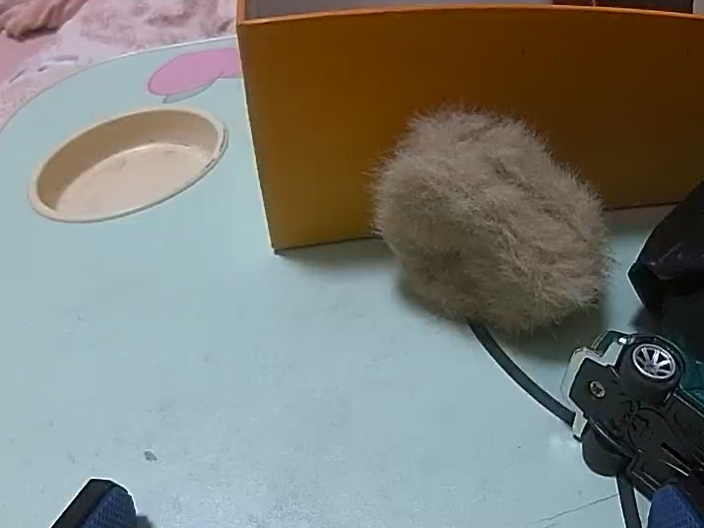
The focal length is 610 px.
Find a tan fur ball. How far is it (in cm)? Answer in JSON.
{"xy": [494, 233], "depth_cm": 12.4}
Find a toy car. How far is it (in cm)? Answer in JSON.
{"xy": [659, 416], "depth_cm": 10.3}
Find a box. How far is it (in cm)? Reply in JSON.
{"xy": [363, 29], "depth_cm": 12.3}
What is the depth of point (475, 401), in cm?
13.2
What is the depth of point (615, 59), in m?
0.138
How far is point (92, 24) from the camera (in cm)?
55.1
